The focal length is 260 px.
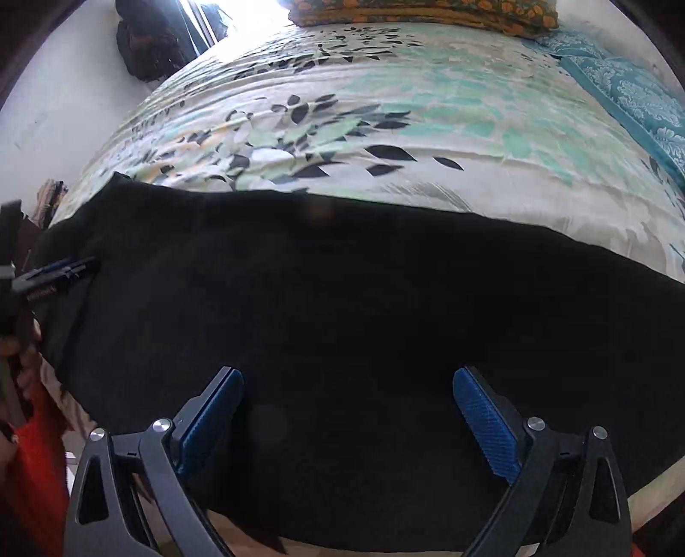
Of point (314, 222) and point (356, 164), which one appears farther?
point (356, 164)

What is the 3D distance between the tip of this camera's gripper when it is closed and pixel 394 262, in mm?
57

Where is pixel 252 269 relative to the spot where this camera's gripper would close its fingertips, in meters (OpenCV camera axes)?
(-0.053, -0.050, 0.011)

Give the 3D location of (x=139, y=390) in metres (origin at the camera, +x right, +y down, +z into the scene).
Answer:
(-0.124, 0.057, 0.114)

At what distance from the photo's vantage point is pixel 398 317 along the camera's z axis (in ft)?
0.39

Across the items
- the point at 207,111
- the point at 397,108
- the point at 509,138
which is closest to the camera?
the point at 509,138

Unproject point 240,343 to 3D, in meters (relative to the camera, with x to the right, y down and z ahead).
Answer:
(-0.053, 0.024, 0.123)

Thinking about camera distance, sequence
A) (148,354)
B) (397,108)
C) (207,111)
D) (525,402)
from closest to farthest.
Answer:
1. (525,402)
2. (148,354)
3. (397,108)
4. (207,111)

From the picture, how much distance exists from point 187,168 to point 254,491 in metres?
0.30

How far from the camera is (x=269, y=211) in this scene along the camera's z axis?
15.6 centimetres

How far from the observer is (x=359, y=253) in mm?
134

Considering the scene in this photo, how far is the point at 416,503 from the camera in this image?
0.08 metres

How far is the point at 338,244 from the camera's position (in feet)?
0.45

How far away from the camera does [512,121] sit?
19.2cm

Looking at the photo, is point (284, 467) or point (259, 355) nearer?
point (284, 467)

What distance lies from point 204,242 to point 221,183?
0.240 feet

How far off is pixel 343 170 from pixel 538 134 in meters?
0.21

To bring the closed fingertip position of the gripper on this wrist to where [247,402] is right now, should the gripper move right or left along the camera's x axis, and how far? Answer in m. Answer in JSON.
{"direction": "left", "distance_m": 0.047}

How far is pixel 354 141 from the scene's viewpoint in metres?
0.20

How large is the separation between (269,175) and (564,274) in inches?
8.50

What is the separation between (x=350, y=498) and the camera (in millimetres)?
83

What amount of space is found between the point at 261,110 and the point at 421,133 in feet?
0.67

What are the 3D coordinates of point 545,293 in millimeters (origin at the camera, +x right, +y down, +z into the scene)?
(103, -1, 109)

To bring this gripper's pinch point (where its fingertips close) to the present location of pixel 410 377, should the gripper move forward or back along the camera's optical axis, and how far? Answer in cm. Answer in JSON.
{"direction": "back", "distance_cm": 2.4}

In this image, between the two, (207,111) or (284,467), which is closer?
(284,467)

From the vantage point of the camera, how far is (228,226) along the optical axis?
157 mm

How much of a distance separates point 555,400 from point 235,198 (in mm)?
227
